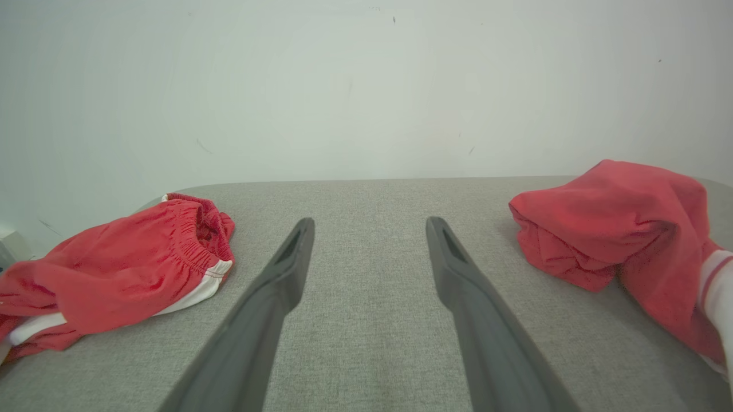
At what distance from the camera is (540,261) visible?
265mm

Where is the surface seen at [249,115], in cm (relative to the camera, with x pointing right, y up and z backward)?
(-24.4, 21.2, -57.3)

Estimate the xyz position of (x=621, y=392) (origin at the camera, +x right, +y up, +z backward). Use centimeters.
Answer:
(17.2, -11.9, -17.6)

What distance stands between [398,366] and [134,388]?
182 mm

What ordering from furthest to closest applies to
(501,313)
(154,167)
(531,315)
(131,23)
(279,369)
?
(154,167) > (131,23) > (531,315) > (279,369) > (501,313)

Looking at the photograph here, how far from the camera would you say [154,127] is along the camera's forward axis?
573mm

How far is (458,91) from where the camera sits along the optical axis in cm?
57.2

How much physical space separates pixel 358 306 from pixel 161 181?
636mm

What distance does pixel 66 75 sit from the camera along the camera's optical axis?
1.694 ft

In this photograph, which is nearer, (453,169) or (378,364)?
(378,364)

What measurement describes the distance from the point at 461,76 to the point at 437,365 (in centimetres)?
55.4

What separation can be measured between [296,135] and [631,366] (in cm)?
60.4

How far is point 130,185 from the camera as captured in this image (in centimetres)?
63.0

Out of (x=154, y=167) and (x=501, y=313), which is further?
(x=154, y=167)

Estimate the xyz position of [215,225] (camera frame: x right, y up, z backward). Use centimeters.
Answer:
(-16.6, -1.0, -30.2)

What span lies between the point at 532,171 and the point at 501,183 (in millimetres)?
289

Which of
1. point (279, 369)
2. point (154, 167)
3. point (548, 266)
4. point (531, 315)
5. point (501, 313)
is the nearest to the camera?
point (501, 313)

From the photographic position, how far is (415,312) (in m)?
0.227

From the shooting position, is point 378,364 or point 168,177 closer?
point 378,364

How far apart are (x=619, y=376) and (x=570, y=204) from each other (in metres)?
0.144

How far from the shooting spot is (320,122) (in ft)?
1.927

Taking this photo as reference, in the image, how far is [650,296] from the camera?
0.219 m

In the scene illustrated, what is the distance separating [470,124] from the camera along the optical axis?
1.987ft
